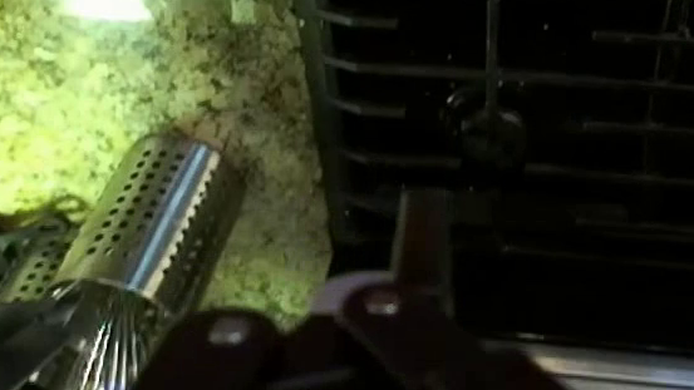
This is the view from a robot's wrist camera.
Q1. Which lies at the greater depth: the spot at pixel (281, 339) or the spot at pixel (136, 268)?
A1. the spot at pixel (136, 268)

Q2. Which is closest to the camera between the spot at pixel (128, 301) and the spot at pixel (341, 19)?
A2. the spot at pixel (341, 19)

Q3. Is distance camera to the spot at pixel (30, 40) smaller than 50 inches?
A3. yes

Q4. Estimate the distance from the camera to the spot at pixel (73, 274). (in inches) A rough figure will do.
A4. about 31 inches

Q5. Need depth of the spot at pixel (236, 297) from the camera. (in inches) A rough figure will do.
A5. about 41 inches

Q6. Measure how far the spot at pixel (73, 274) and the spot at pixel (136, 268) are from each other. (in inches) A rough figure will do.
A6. about 2 inches

